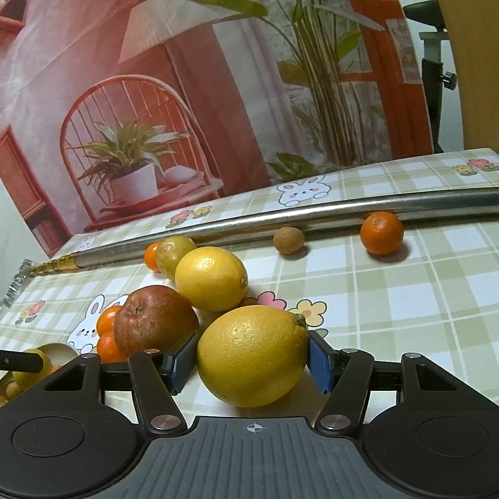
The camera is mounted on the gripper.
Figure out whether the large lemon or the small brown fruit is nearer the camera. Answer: the large lemon
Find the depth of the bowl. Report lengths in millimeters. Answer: 242 millimeters
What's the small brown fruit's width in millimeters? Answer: 30 millimeters
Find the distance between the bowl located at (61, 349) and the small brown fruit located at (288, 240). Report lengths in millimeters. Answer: 258 millimeters
